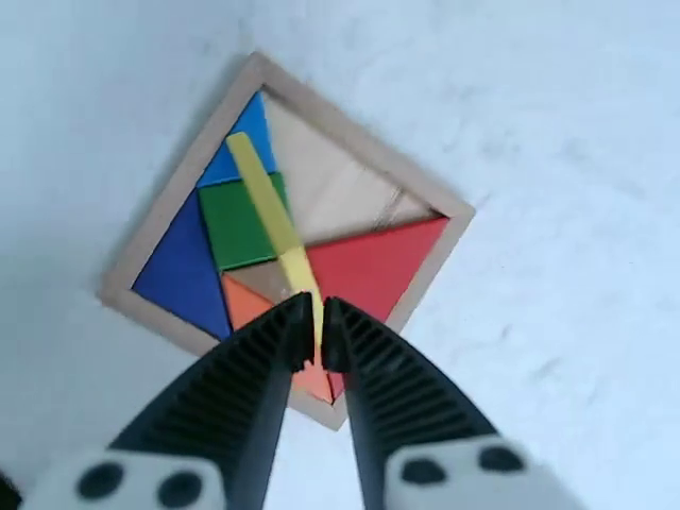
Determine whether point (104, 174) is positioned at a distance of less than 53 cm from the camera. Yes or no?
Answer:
Yes
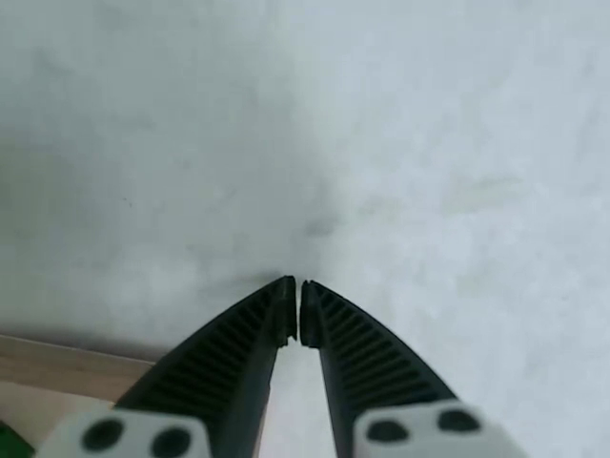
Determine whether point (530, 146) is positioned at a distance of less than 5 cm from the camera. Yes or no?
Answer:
No
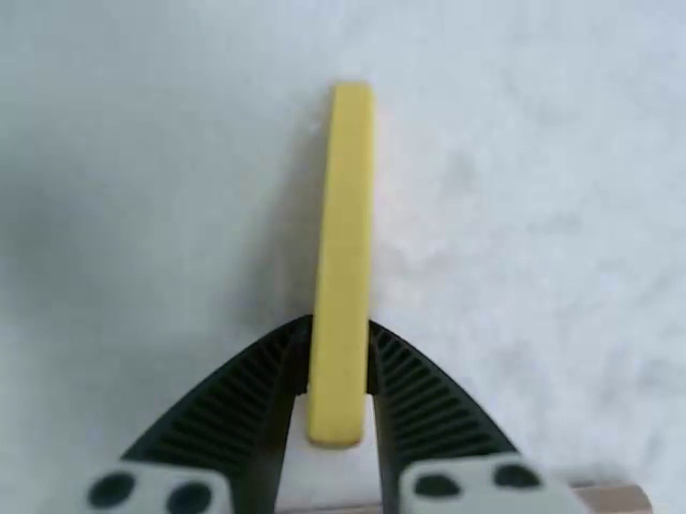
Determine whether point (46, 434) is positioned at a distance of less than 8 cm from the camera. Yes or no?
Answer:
No
